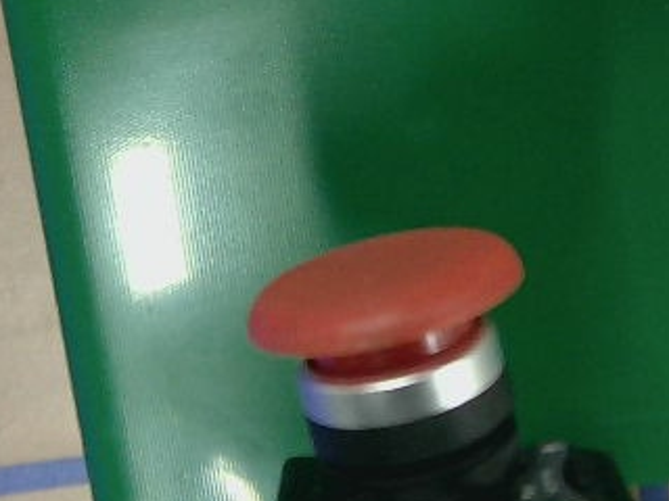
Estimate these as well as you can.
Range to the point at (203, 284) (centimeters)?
25.2 centimeters
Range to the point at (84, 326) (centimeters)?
25.6 centimeters
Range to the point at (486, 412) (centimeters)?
12.9 centimeters
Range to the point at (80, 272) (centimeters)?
25.3 centimeters
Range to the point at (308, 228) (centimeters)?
24.7 centimeters
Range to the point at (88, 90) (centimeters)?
24.1 centimeters
